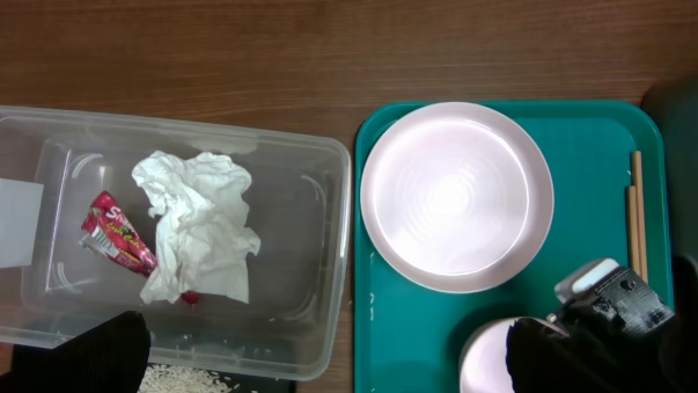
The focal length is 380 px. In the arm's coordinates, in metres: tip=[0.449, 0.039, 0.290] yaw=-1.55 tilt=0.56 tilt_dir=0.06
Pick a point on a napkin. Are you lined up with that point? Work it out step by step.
Napkin: at (196, 226)
Going straight down, the gripper lands at: (334, 269)
Gap right in the picture ≈ -0.120 m
Gap up in the picture ≈ 0.033 m
Picture right, in the arm's axes = (cos(yaw), sin(yaw)) = (cos(-1.55), sin(-1.55)) = (0.021, -1.000)
Picture up, in the arm's axes = (-sin(yaw), cos(yaw)) = (1.000, 0.021)
Move = gap right × picture right + gap up × picture up = -0.120 × (0.021, -1.000) + 0.033 × (1.000, 0.021) = (0.030, 0.121) m
Goal = tip + move = (0.449, 0.039) + (0.030, 0.121) = (0.479, 0.160) m
Distance to move = √(0.030² + 0.121²) = 0.125 m
Lined up (within 0.02 m)? 0.125 ≥ 0.02, so no
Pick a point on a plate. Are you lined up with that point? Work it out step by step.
Plate: at (456, 196)
Going straight down, the gripper lands at: (334, 269)
Gap right in the picture ≈ 0.123 m
Gap up in the picture ≈ 0.066 m
Picture right, in the arm's axes = (cos(yaw), sin(yaw)) = (cos(-1.55), sin(-1.55)) = (0.021, -1.000)
Picture up, in the arm's axes = (-sin(yaw), cos(yaw)) = (1.000, 0.021)
Move = gap right × picture right + gap up × picture up = 0.123 × (0.021, -1.000) + 0.066 × (1.000, 0.021) = (0.069, -0.122) m
Goal = tip + move = (0.449, 0.039) + (0.069, -0.122) = (0.518, -0.083) m
Distance to move = √(0.069² + (-0.122)²) = 0.140 m
Lined up (within 0.02 m)? 0.140 ≥ 0.02, so no
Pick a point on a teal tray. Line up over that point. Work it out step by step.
Teal tray: at (589, 130)
Going straight down, the gripper lands at: (334, 269)
Gap right in the picture ≈ 0.264 m
Gap up in the picture ≈ 0.136 m
Picture right, in the arm's axes = (cos(yaw), sin(yaw)) = (cos(-1.55), sin(-1.55)) = (0.021, -1.000)
Picture up, in the arm's axes = (-sin(yaw), cos(yaw)) = (1.000, 0.021)
Move = gap right × picture right + gap up × picture up = 0.264 × (0.021, -1.000) + 0.136 × (1.000, 0.021) = (0.142, -0.261) m
Goal = tip + move = (0.449, 0.039) + (0.142, -0.261) = (0.591, -0.222) m
Distance to move = √(0.142² + (-0.261)²) = 0.297 m
Already lined up (within 0.02 m)? 0.297 ≥ 0.02, so no
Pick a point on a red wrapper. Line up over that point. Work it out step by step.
Red wrapper: at (118, 235)
Going straight down, the gripper lands at: (334, 269)
Gap right in the picture ≈ -0.204 m
Gap up in the picture ≈ 0.024 m
Picture right, in the arm's axes = (cos(yaw), sin(yaw)) = (cos(-1.55), sin(-1.55)) = (0.021, -1.000)
Picture up, in the arm's axes = (-sin(yaw), cos(yaw)) = (1.000, 0.021)
Move = gap right × picture right + gap up × picture up = -0.204 × (0.021, -1.000) + 0.024 × (1.000, 0.021) = (0.020, 0.205) m
Goal = tip + move = (0.449, 0.039) + (0.020, 0.205) = (0.469, 0.244) m
Distance to move = √(0.020² + 0.205²) = 0.206 m
Already lined up (within 0.02 m)? 0.206 ≥ 0.02, so no
